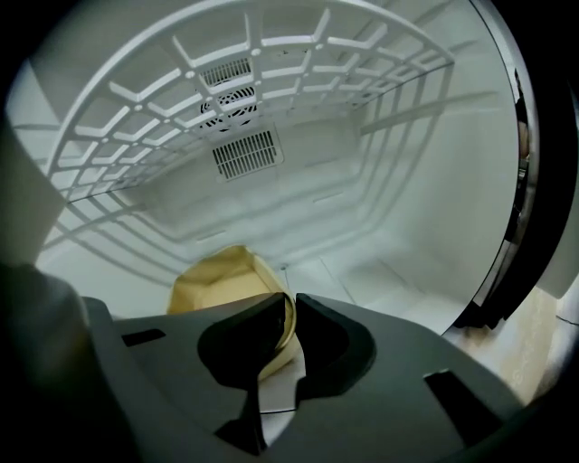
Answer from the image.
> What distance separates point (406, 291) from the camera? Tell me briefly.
From the viewpoint of this photo, point (406, 291) is 123 millimetres away.
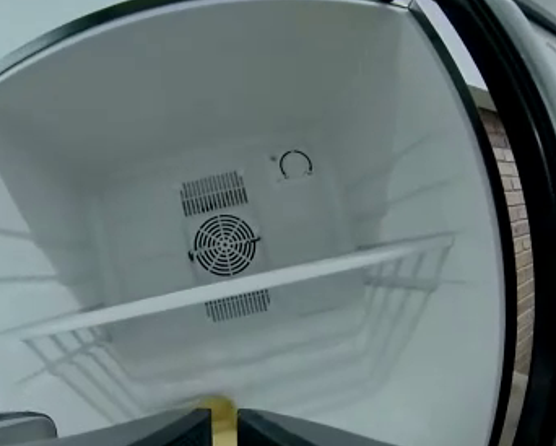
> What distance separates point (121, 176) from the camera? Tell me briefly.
From the viewpoint of this photo, point (121, 176) is 311 millimetres away.
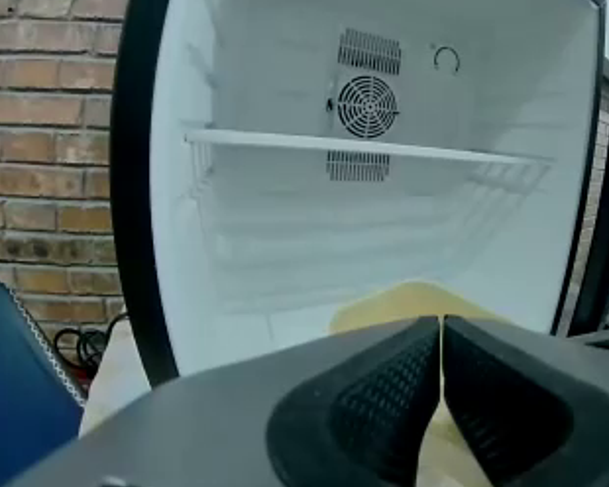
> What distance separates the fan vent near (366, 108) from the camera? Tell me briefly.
From the viewpoint of this photo, the fan vent near (366, 108) is 352 millimetres away.
